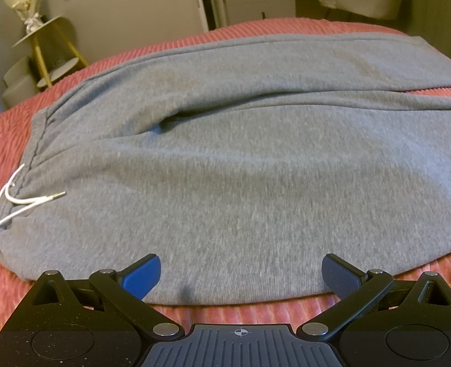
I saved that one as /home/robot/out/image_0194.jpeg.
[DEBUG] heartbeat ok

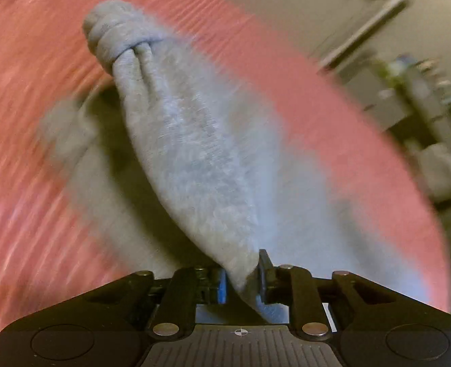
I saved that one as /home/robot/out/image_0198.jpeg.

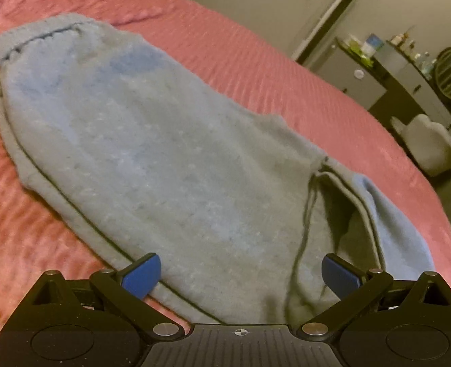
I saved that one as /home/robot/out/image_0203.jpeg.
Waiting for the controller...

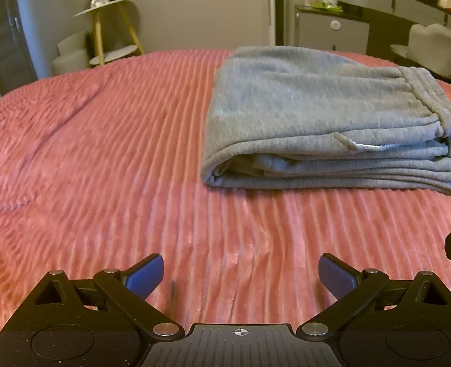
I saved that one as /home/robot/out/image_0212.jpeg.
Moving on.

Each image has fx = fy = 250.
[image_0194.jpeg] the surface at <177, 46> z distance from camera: 59.4 cm
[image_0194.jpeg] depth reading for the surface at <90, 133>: 35.4 cm
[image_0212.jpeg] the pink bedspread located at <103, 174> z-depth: 31.7 cm
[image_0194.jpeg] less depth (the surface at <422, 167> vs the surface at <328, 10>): the surface at <422, 167>
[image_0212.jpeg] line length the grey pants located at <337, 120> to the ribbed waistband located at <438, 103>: 19.3 cm
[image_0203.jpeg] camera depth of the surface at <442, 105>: 116.0 cm
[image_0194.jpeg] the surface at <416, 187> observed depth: 20.7 cm
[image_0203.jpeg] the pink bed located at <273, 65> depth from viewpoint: 49.9 cm
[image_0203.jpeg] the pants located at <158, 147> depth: 21.0 cm
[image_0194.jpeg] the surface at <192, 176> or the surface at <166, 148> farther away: the surface at <166, 148>
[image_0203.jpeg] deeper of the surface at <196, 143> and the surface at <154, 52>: the surface at <154, 52>
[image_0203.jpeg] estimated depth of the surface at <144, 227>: 16.5 cm
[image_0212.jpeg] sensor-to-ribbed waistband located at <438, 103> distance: 25.6 cm
